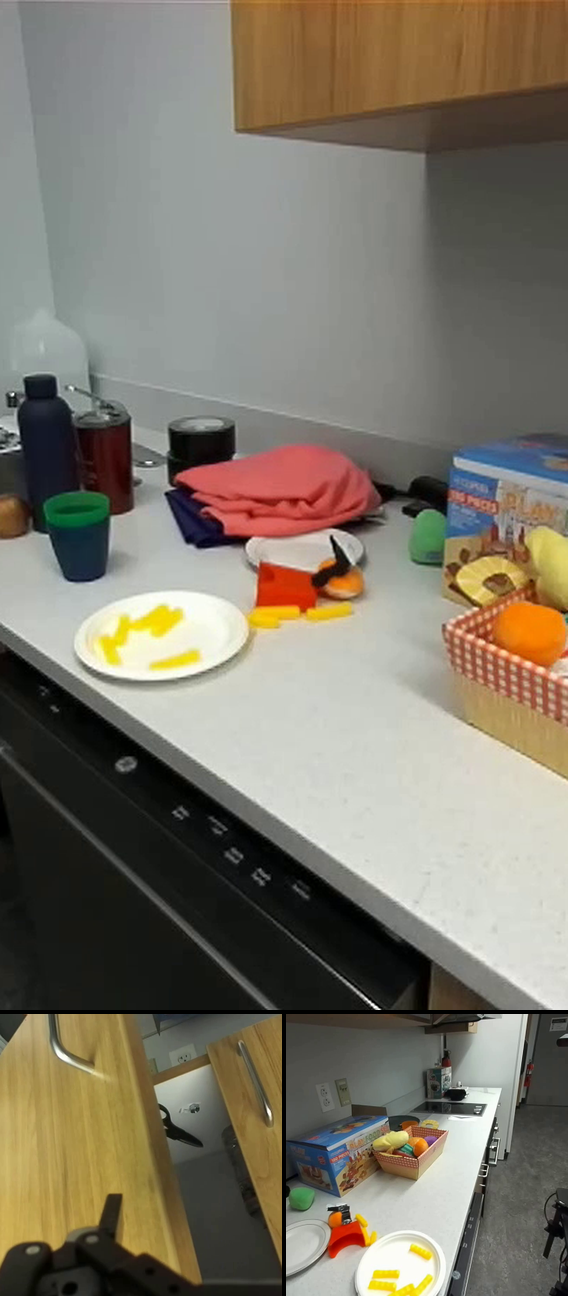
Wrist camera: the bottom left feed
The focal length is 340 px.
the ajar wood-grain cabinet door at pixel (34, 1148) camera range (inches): 11.5
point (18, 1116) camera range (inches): 12.9
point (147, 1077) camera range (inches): 8.7
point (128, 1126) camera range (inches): 8.0
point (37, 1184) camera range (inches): 10.9
